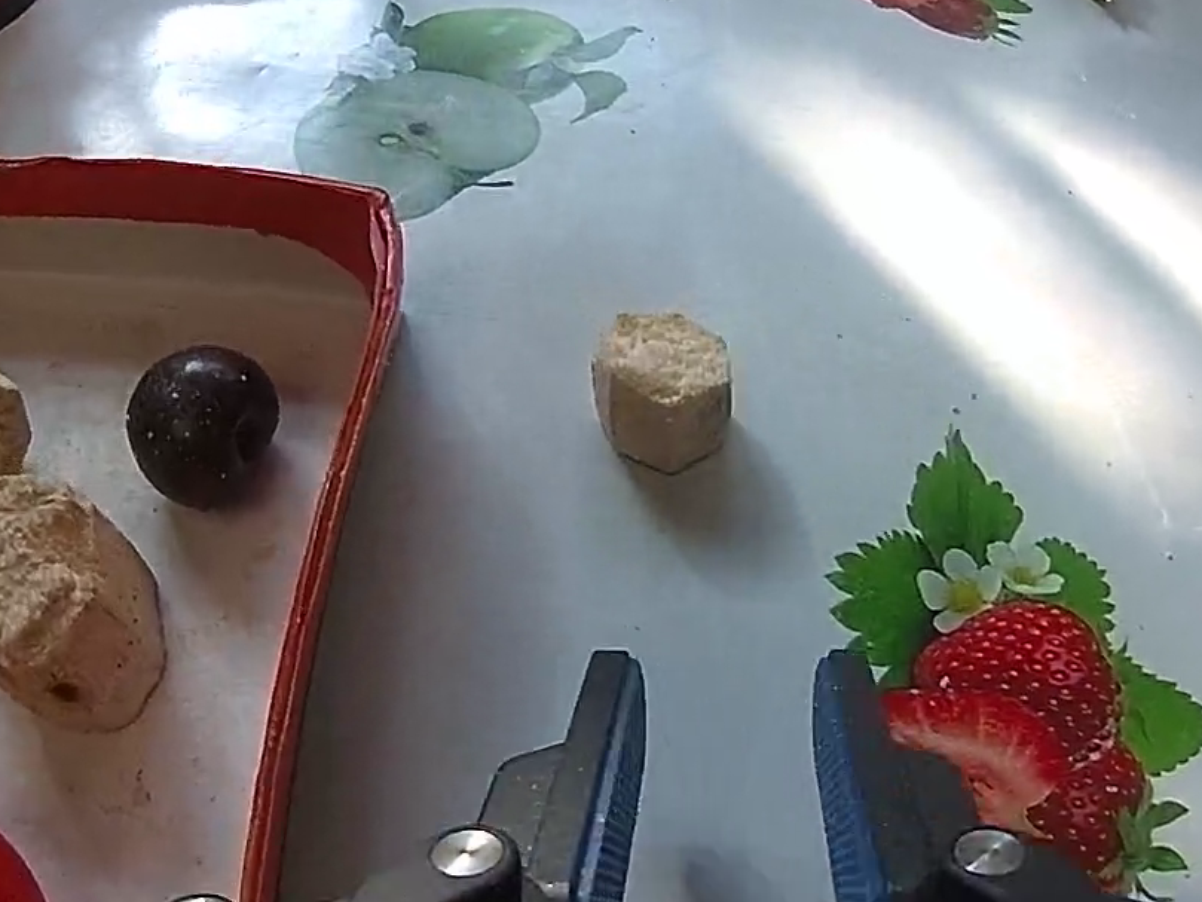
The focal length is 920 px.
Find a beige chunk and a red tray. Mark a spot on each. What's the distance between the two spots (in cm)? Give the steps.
Beige chunk: at (663, 388), depth ~ 15.4 cm
Red tray: at (326, 494), depth ~ 12.0 cm
Difference across the image ~ 4.8 cm
Depth difference = 15.4 - 12.0 = 3.4 cm
Distance = sqrt(difference across the image**2 + depth difference**2) = sqrt(4.8**2 + 3.4**2) = 5.9 cm
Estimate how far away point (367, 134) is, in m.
0.202
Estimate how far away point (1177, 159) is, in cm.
26.1
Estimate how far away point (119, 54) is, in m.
0.209
